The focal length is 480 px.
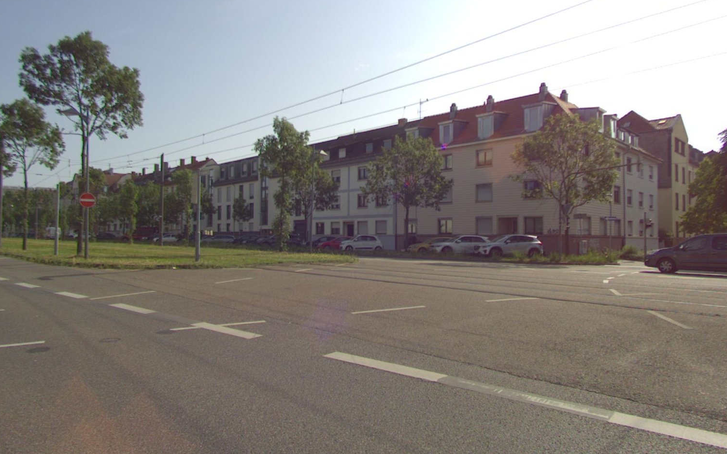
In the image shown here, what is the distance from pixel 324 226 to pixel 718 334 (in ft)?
172

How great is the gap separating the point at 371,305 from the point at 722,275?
17124 mm

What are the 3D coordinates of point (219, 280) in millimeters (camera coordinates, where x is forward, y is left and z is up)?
(17188, 5166, -1848)

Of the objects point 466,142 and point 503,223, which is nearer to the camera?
point 503,223

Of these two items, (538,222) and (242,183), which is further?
(242,183)

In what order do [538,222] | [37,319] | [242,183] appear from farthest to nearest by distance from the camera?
[242,183] → [538,222] → [37,319]

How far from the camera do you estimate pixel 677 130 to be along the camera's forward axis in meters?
60.0

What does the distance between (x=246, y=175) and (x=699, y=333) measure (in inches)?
2748

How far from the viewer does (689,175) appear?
65078mm

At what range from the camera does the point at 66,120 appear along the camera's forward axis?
22.3 metres

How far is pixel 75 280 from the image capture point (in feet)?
61.0

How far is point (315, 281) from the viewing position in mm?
16725

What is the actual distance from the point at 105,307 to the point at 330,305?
215 inches

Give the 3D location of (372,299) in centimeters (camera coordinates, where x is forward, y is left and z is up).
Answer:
(1185, -21, -172)

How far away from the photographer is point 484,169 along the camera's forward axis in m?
43.6

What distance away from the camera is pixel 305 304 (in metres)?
11.3

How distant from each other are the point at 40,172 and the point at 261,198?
1485 inches

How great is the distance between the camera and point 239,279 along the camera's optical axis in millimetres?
17355

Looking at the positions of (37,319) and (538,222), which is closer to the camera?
(37,319)

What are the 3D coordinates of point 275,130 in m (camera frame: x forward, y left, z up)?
(29.36, 5.40, 5.72)

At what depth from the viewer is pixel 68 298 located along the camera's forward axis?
13556 millimetres

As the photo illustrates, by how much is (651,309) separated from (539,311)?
2.20 m

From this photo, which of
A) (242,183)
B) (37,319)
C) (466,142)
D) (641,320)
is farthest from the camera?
(242,183)
